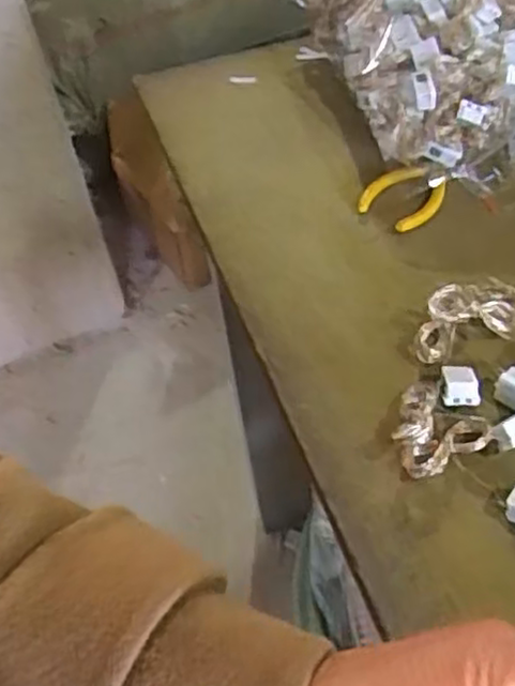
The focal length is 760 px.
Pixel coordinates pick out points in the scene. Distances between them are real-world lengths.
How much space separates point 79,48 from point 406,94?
2.914 feet

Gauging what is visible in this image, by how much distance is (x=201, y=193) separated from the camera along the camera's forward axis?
22.06 inches

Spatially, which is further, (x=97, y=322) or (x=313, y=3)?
(x=97, y=322)

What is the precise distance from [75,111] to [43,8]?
0.173 m

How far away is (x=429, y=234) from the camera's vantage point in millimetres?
504

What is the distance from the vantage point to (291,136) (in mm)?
596

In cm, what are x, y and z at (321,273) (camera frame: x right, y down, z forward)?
(4.2, -4.6, 49.8)

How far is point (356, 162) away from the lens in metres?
0.559

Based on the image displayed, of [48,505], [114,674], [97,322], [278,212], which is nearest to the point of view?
[114,674]

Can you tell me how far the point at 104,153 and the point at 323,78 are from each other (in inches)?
35.92

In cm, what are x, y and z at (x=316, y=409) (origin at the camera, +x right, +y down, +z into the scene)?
(3.3, 3.7, 43.4)

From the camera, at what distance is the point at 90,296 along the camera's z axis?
1.331 m

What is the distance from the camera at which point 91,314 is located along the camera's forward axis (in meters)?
1.366

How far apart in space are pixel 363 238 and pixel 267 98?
18.8 centimetres

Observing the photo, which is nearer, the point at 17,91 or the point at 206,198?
the point at 206,198

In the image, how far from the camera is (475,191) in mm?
522

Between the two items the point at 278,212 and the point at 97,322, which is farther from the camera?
the point at 97,322

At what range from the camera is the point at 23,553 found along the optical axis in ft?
0.867

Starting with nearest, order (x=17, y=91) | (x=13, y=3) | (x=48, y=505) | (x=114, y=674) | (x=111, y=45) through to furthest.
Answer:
(x=114, y=674), (x=48, y=505), (x=13, y=3), (x=17, y=91), (x=111, y=45)

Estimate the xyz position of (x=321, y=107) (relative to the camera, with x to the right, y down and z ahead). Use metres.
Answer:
(0.053, -0.194, 0.611)

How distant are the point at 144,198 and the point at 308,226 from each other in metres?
0.987

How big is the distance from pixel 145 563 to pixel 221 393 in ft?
3.407

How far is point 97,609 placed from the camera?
24.5cm
